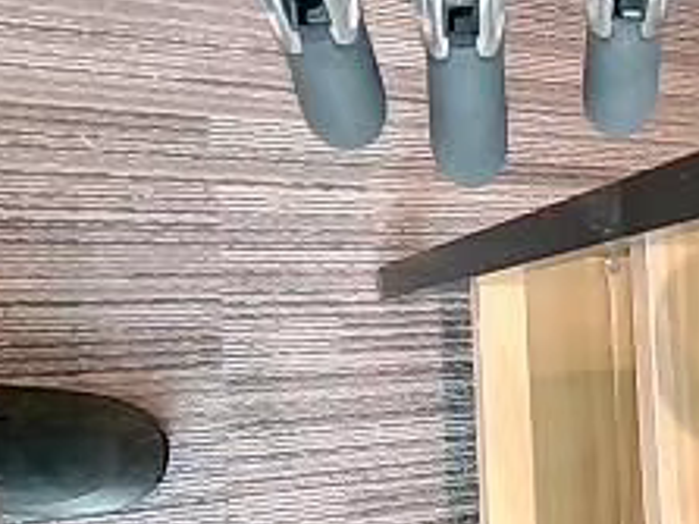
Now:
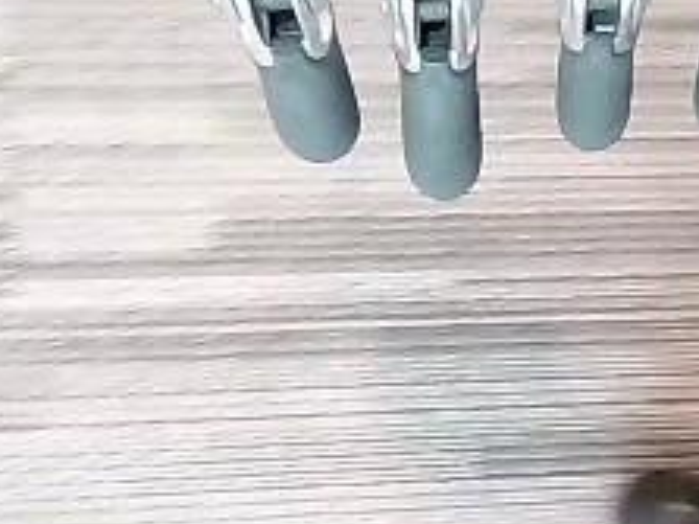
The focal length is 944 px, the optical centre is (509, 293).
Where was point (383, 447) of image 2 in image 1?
out of view
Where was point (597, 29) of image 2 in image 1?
moved
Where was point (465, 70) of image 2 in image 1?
moved
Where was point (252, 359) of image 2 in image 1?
out of view
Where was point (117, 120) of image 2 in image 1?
out of view
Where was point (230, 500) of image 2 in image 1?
out of view
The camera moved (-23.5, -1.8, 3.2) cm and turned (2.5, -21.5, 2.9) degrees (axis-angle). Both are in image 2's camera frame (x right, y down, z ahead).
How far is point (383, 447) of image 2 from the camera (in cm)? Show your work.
In image 1: out of view, so can't triangulate
Estimated depth ≈ 54.0 cm
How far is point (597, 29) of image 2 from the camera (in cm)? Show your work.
In image 1: it moved, so can't triangulate
Estimated depth ≈ 15.3 cm
